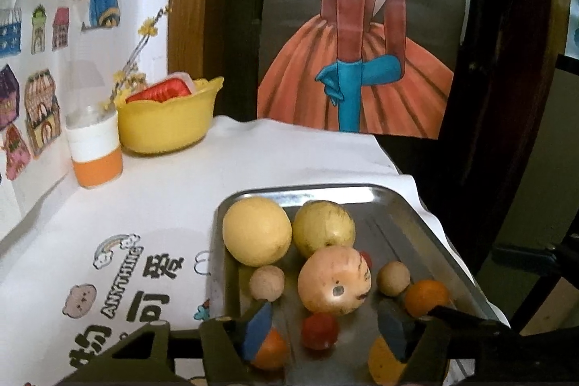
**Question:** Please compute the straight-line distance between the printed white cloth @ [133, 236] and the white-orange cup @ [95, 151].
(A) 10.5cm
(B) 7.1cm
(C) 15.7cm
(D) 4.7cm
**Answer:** C

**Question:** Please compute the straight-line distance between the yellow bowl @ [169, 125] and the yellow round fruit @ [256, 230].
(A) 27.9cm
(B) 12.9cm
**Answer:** A

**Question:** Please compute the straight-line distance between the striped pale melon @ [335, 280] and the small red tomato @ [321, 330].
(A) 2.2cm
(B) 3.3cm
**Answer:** B

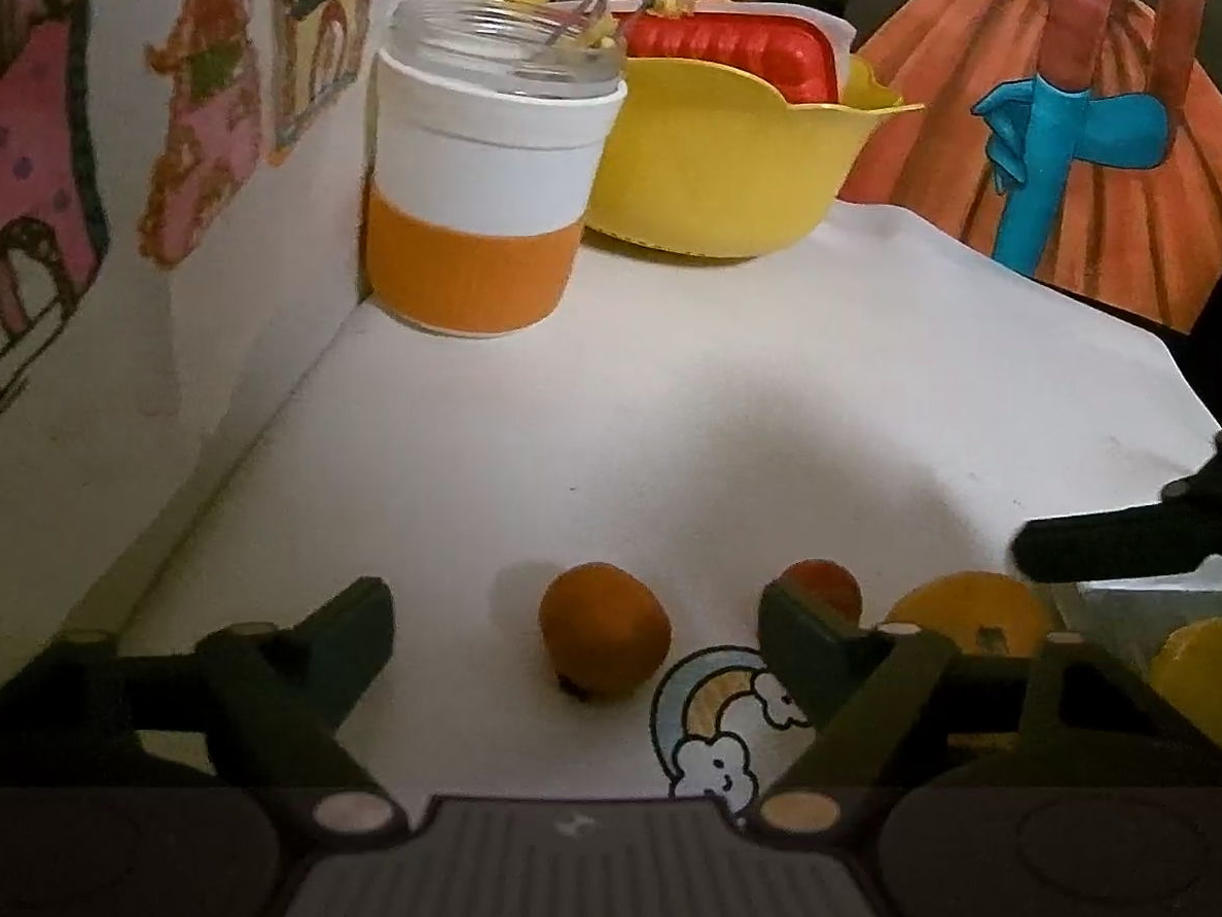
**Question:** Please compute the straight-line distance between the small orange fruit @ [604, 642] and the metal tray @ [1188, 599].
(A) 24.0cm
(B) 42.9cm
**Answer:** A

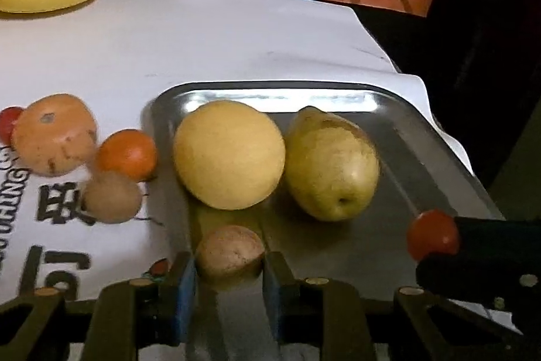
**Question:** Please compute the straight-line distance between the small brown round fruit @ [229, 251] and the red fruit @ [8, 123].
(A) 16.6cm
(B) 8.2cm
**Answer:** A

